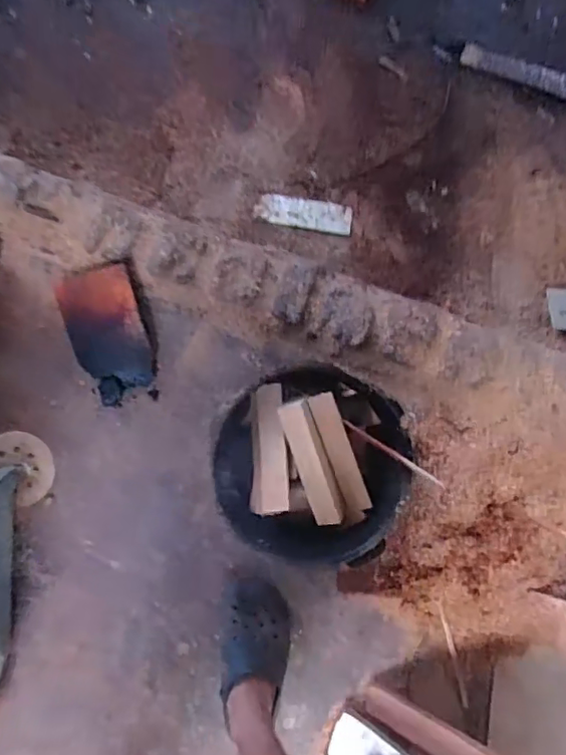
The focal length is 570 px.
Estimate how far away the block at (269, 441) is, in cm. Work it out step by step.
Edge pixels: (269, 383), (269, 515)
Physical size: about 18.2 cm
Apparent size = 515 - 383 = 132 px
Depth = focal length * physical size / apparent size = 570 * 18.2 / 132 = 78.6 cm
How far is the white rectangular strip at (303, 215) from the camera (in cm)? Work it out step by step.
Edge pixels: (255, 205), (352, 221)
Physical size: about 22.0 cm
Apparent size = sqrt((352 - 255)^2 + (221 - 205)^2) = 98 px
Depth = focal length * physical size / apparent size = 570 * 22.0 / 98 = 128.0 cm
